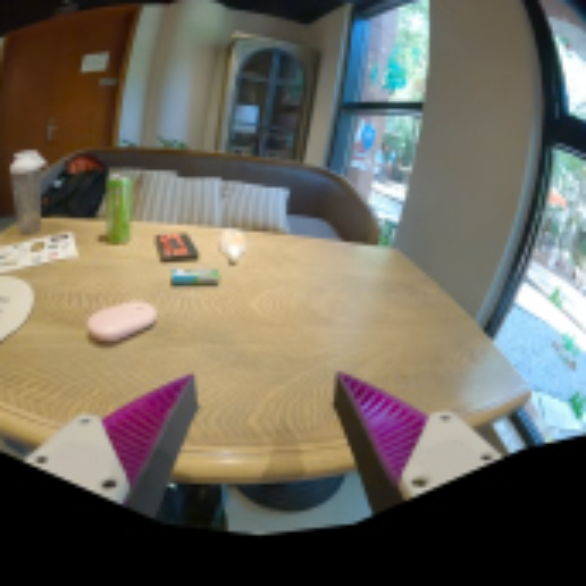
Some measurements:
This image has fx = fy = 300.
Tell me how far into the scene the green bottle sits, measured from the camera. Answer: 0.546 meters
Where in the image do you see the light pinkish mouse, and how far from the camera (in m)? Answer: x=120, y=321, 0.353 meters
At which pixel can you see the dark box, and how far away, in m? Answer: x=178, y=247, 0.593 meters
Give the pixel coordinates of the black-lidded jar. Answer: can't see any black-lidded jar
